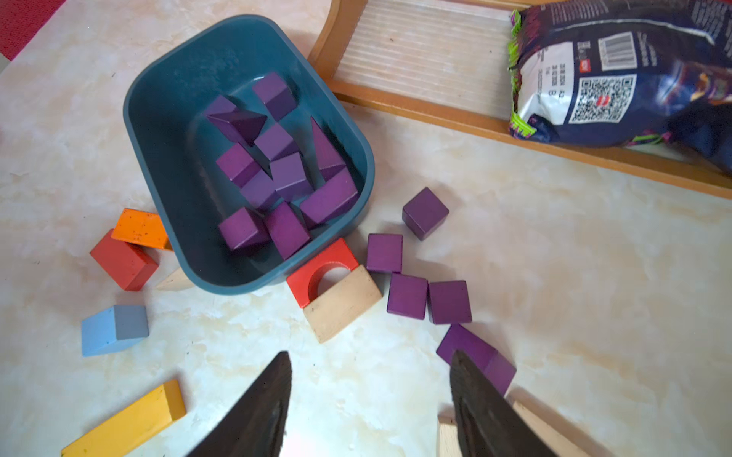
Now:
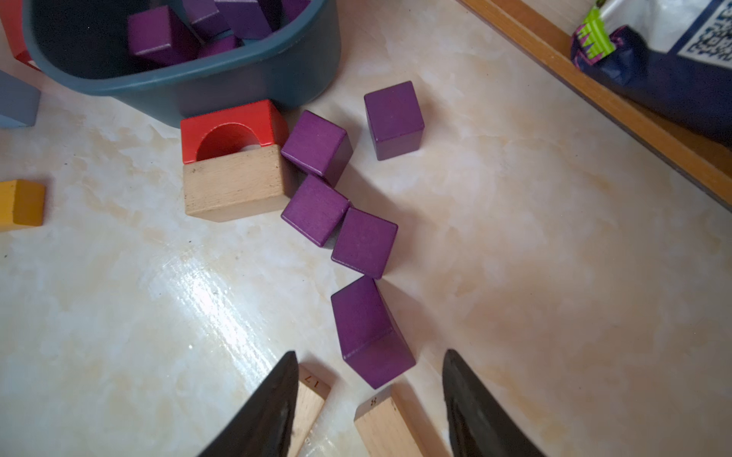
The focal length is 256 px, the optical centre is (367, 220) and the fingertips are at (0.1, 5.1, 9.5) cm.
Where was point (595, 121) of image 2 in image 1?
[539, 156]
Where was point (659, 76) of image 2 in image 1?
[564, 134]
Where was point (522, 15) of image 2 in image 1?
[470, 120]
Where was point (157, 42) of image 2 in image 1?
[248, 233]
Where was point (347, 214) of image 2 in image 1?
[430, 288]
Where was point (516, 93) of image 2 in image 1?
[484, 160]
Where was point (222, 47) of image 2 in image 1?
[283, 214]
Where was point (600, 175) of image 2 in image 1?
[560, 187]
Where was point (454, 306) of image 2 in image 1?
[519, 316]
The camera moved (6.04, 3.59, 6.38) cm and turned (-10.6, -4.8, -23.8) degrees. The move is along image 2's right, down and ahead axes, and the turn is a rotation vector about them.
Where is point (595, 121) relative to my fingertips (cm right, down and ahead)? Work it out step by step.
Match in image 1: (539, 156)
Lens distortion: small
Without the rotation = (539, 156) rotated by (10.6, 4.8, 23.8) degrees = (602, 188)
Disparity in y = 188 - 121 = 67 px
Pixels from centre = 188 - 220 = -32 px
Depth = (focal length · move down - pixels from centre · move ahead) / disparity = (256 · 3.59 - (-32) · 6.38) / 67 = (919.04 - (-204.16)) / 67 = 1123.2 / 67 = 16.8 cm
Right of the camera ≈ 15.0 cm
Down from the camera ≈ -6.1 cm
Offset = (right, down, depth) - fingertips = (15.0, -6.1, 16.8) - (0.1, 5.1, 9.5) = (14.9, -11.2, 7.3) cm
Between the fingers? no
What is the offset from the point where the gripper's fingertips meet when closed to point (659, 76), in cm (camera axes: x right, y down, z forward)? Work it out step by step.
Match in image 1: (564, 134)
Lens distortion: small
Without the rotation = (564, 134) rotated by (10.6, 4.8, 23.8) degrees = (644, 177)
Disparity in y = 177 - 76 = 101 px
Pixels from centre = 177 - 220 = -43 px
Depth = (focal length · move down - pixels from centre · move ahead) / disparity = (256 · 3.59 - (-43) · 6.38) / 101 = (919.04 - (-274.34)) / 101 = 1193.38 / 101 = 11.8 cm
Right of the camera ≈ 13.5 cm
Down from the camera ≈ -6.2 cm
Offset = (right, down, depth) - fingertips = (13.5, -6.2, 11.8) - (0.1, 5.1, 9.5) = (13.4, -11.3, 2.3) cm
Between the fingers? no
